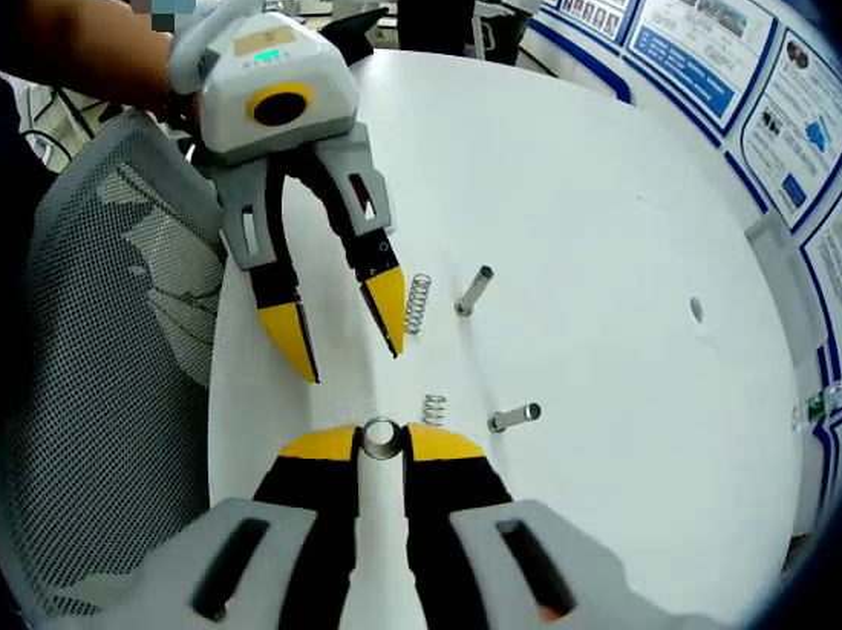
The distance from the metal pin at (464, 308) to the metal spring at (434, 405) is 86mm.
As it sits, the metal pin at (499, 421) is 58mm tall.
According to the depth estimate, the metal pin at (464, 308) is 264mm from the camera.
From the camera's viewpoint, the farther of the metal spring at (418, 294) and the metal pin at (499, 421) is the metal spring.
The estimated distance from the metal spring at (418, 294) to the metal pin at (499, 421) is 126mm.
